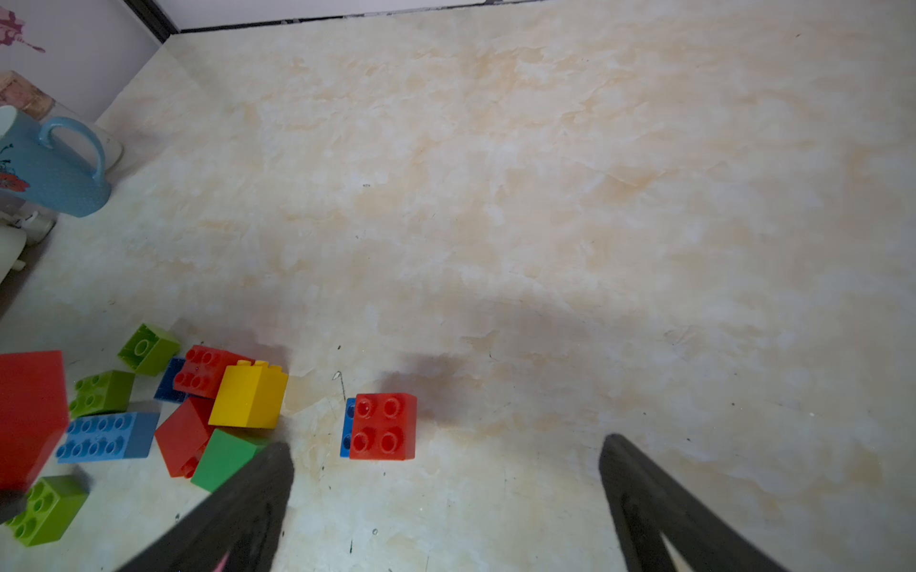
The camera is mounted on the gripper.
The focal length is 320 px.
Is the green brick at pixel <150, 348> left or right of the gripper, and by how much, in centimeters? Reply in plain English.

To line the gripper up with the green brick at pixel <150, 348>, it needs to move 26.0 centimeters to the left.

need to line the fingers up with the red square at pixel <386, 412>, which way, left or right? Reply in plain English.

Relative to the gripper, the red square at pixel <386, 412> is on the left.

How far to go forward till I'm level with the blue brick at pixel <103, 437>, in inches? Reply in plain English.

The axial distance from the jaws to the blue brick at pixel <103, 437> is 4.2 inches.

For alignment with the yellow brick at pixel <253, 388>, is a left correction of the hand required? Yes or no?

yes

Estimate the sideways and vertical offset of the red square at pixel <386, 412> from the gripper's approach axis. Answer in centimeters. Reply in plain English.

Aligning the claw with the red square at pixel <386, 412> in the gripper's own frame takes 3.4 centimeters to the left and 5.6 centimeters down.

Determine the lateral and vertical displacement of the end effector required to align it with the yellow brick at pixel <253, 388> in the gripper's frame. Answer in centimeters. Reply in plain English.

Aligning the claw with the yellow brick at pixel <253, 388> in the gripper frame takes 14.1 centimeters to the left and 8.4 centimeters down.

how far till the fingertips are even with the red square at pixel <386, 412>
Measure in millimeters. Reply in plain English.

Only counting the approach direction, the red square at pixel <386, 412> is forward of the fingertip plane by 65 millimeters.

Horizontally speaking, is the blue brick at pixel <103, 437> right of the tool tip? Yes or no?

no

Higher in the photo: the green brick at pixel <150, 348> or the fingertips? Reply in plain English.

In the photo, the green brick at pixel <150, 348> appears higher than the fingertips.

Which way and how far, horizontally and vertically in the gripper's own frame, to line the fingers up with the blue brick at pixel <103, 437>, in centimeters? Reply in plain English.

The sideways and vertical offset from the gripper's axis to the blue brick at pixel <103, 437> is 27.1 centimeters to the left and 13.2 centimeters down.

